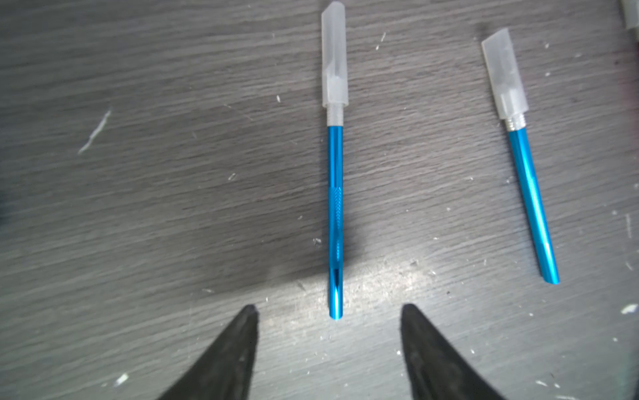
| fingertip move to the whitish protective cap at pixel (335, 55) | 0.4 cm right, 9.4 cm up, 5.7 cm forward |
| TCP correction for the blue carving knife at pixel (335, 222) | 0.5 cm right, 2.5 cm up |
